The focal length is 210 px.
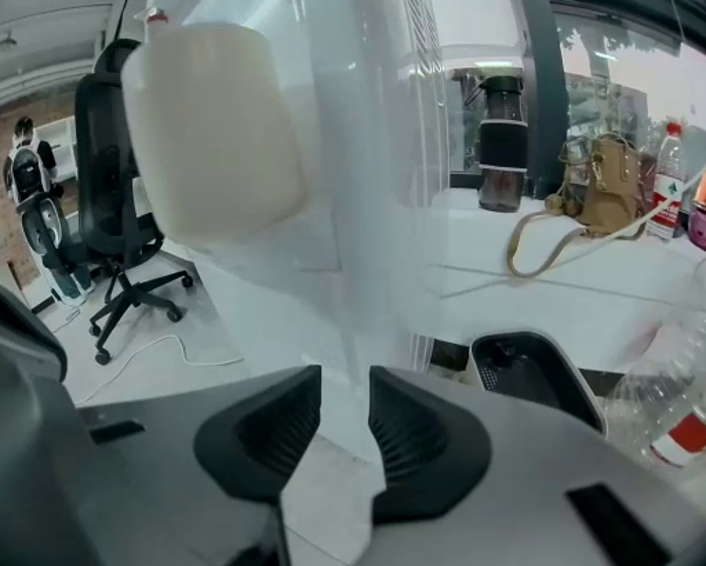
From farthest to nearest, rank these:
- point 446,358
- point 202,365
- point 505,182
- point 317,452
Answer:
point 202,365 > point 446,358 > point 317,452 > point 505,182

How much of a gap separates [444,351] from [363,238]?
0.475 metres

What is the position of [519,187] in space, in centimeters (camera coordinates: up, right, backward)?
(17.5, 32.1, -31.4)

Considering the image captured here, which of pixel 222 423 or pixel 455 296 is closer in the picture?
pixel 222 423

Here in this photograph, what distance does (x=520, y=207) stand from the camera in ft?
1.148

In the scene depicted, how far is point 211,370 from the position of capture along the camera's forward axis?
0.557 metres

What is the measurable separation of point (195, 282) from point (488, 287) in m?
1.438

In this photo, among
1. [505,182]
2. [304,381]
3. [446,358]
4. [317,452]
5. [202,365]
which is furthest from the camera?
[202,365]

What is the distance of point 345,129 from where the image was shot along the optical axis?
0.272 ft

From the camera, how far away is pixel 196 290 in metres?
1.011

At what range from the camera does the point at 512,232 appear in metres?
0.294

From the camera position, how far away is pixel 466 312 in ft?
1.309

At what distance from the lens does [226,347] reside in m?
0.642

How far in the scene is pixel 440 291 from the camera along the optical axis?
40.5cm

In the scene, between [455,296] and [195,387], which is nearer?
[455,296]

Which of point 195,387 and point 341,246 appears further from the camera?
point 195,387

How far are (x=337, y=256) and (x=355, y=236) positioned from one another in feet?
0.056

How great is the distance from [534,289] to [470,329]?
15.2cm

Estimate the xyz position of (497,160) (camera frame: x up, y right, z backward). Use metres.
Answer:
(0.215, 0.266, -0.298)

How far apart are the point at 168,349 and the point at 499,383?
103.4 cm

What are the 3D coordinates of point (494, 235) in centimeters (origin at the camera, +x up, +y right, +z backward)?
(7.6, 24.1, -31.1)

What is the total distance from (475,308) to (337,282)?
36.8 cm

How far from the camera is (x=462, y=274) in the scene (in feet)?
1.200
